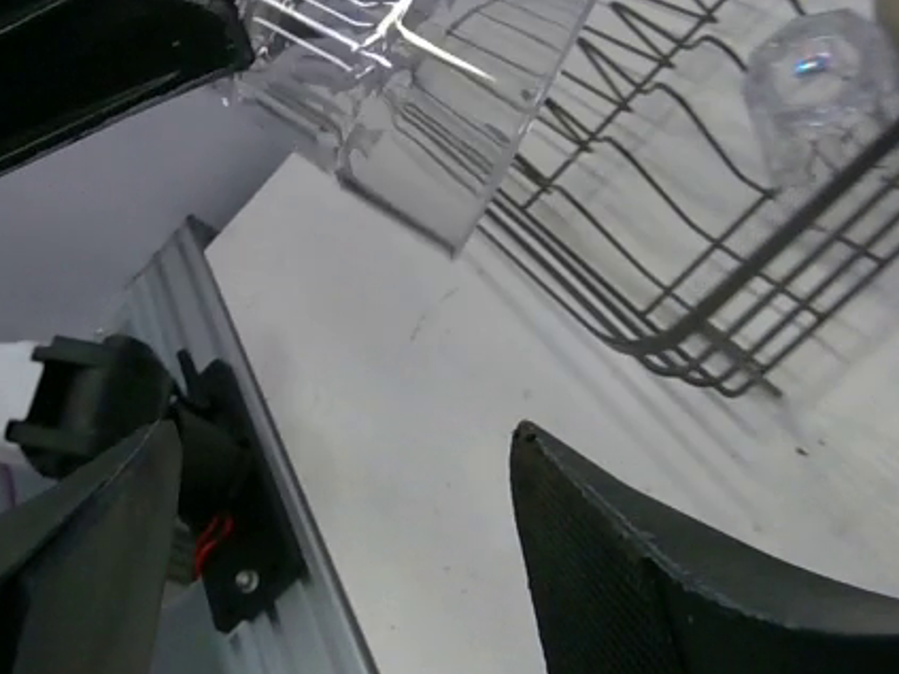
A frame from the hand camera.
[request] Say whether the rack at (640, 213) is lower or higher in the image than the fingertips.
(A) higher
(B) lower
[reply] A
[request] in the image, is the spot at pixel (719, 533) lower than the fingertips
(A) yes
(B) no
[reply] A
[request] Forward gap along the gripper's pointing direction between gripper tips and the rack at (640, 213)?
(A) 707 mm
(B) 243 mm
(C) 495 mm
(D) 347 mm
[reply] B
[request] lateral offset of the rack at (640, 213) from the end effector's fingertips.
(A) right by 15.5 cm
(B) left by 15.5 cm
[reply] A
